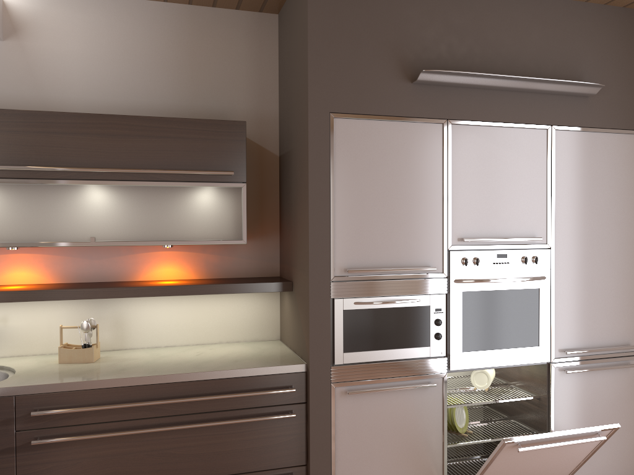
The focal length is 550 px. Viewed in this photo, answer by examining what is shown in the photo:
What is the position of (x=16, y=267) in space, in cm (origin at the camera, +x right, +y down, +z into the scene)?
(-146, 15, 267)

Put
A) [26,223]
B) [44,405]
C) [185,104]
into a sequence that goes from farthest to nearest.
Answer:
1. [185,104]
2. [26,223]
3. [44,405]

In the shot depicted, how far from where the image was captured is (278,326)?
304 centimetres

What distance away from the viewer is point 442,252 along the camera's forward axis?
2664mm

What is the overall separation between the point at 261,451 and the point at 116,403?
67cm

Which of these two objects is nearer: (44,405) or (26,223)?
(44,405)

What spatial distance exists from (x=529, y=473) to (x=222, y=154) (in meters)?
2.08

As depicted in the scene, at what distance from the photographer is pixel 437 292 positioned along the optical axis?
2.65 meters

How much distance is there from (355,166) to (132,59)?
129cm

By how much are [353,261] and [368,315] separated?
264 millimetres

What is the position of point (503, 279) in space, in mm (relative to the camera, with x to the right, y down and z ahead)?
(917, 205, 2696)

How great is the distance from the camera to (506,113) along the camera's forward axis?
274 cm

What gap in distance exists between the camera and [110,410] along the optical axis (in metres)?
2.27

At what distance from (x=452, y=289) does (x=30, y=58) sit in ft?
7.68

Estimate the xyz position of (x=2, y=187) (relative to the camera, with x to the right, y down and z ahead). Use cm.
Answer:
(-136, -22, 237)

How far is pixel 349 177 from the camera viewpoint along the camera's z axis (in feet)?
8.27

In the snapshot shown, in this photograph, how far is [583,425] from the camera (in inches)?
115

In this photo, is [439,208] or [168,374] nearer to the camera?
[168,374]

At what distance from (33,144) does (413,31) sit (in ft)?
5.90

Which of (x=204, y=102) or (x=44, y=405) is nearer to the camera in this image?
(x=44, y=405)

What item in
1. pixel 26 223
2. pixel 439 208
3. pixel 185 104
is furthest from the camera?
pixel 185 104

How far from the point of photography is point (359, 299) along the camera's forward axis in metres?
2.54

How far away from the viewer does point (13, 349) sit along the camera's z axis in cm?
267
